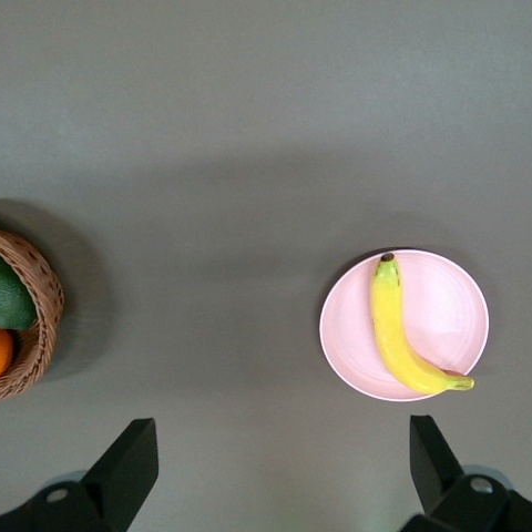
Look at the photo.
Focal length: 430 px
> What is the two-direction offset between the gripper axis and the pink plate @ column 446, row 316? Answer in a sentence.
In the gripper's own frame, pointing the fingers straight at the pink plate @ column 446, row 316 calls for a shift of 17.8 cm right and 4.1 cm down.
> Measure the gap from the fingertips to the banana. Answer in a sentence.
From the end effector fingertips to the banana it is 38.6 cm.
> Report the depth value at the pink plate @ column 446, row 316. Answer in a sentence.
Relative to the camera, the pink plate sits at a depth of 52.4 cm.
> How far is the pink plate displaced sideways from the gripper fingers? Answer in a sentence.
Laterally, the pink plate lies away from the gripper tips by 17.8 cm right.
